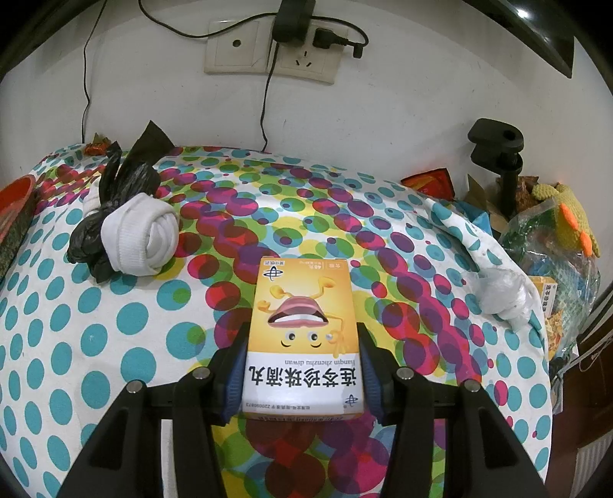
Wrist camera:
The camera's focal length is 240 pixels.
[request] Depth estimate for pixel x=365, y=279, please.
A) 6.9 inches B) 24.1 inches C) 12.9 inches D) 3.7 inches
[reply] A
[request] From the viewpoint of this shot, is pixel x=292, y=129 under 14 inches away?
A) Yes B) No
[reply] A
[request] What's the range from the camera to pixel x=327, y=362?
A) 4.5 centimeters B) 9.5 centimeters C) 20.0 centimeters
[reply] B
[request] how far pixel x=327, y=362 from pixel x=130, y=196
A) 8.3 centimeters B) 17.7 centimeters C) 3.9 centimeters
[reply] B
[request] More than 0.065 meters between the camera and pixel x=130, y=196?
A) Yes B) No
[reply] A
